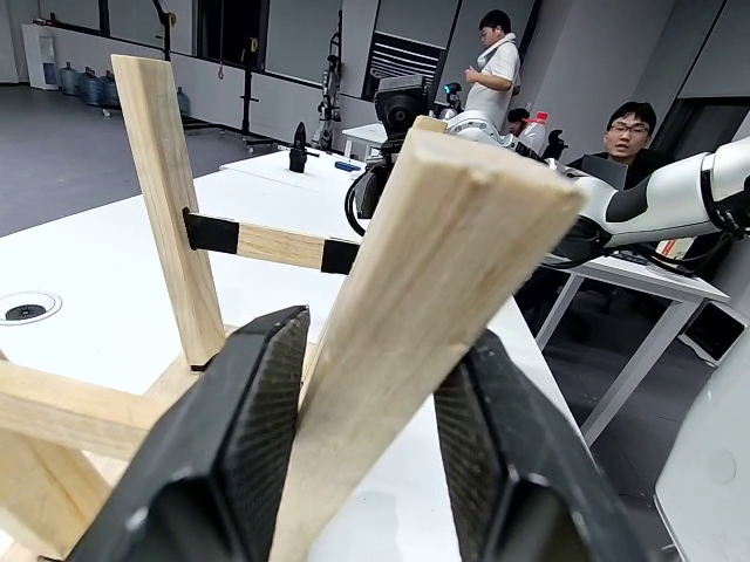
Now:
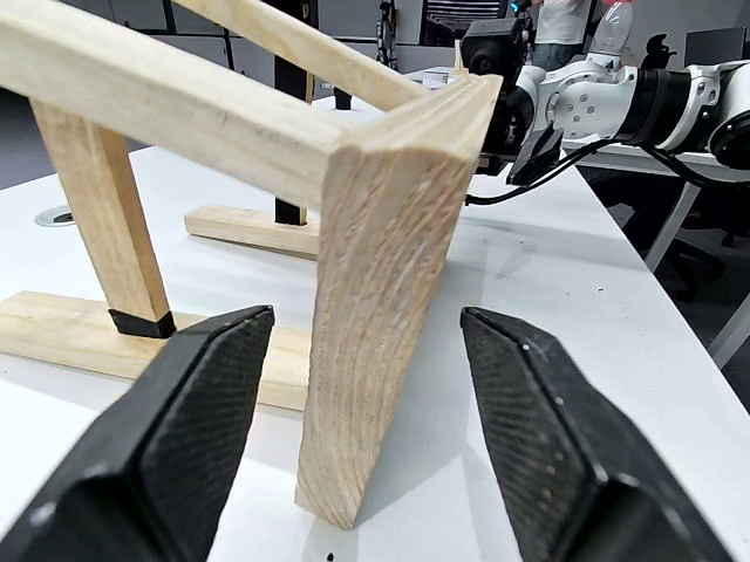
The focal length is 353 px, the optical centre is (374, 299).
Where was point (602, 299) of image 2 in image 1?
hidden
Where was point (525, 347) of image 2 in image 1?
on the gripper
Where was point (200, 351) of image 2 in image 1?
on the gripper
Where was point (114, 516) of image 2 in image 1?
on the gripper
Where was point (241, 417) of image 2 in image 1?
on the gripper
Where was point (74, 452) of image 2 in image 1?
on the gripper
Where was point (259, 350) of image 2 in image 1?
on the gripper
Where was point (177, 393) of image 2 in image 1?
on the gripper
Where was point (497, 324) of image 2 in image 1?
on the gripper
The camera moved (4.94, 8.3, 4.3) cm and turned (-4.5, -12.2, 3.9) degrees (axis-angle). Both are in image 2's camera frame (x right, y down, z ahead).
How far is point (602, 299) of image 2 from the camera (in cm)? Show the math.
In image 1: hidden, so can't triangulate
Estimated depth ≈ 28.4 cm
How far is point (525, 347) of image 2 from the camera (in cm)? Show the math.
In image 1: it moves with the camera, so can't triangulate
Estimated depth ≈ 7.1 cm
